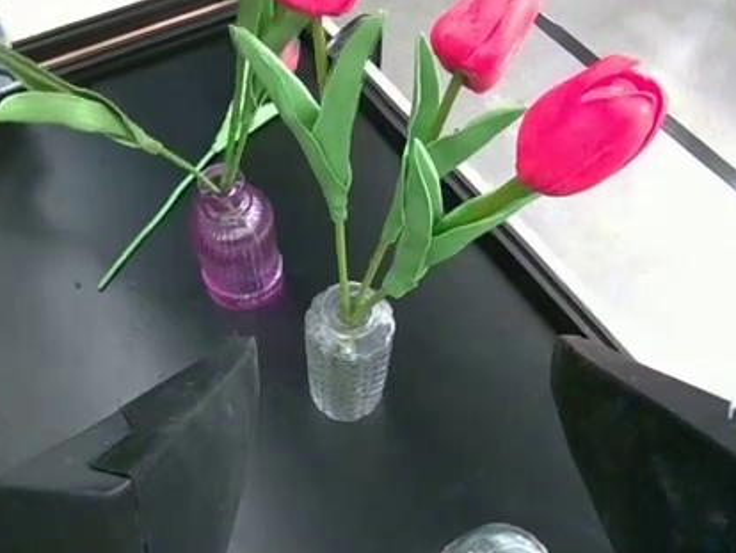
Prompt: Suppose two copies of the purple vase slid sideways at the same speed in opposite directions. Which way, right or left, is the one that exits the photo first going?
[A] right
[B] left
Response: B

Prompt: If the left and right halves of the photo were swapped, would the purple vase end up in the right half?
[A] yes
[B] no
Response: A

